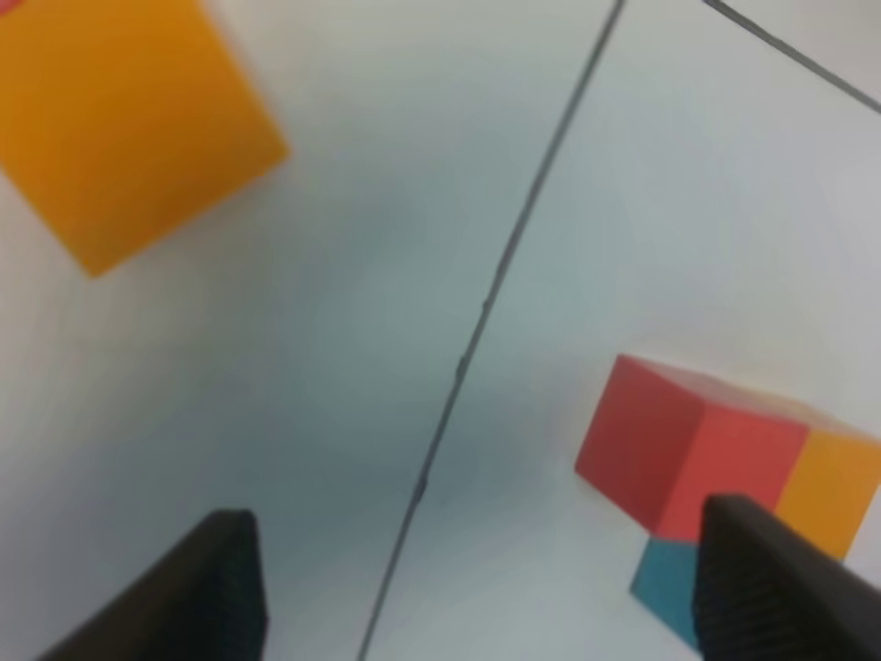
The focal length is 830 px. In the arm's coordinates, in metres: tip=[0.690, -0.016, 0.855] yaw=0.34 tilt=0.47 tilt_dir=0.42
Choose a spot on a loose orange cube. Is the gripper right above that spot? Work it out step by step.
Loose orange cube: pixel (124, 126)
Going straight down, the gripper lands at: (275, 342)
Error right in the picture ≈ -0.032 m
Error up in the picture ≈ 0.056 m
Picture right, in the arm's axes = (cos(yaw), sin(yaw)) = (cos(0.34), sin(0.34)) = (0.943, 0.333)
Picture up, in the arm's axes = (-sin(yaw), cos(yaw)) = (-0.333, 0.943)
Move = error right × picture right + error up × picture up = -0.032 × (0.943, 0.333) + 0.056 × (-0.333, 0.943) = (-0.049, 0.042) m
New position = tip + move = (0.690, -0.016) + (-0.049, 0.042) = (0.641, 0.026) m
Length of the move = √((-0.049)² + 0.042²) = 0.065 m
Lined up (within 0.02 m)? 0.065 ≥ 0.02, so no
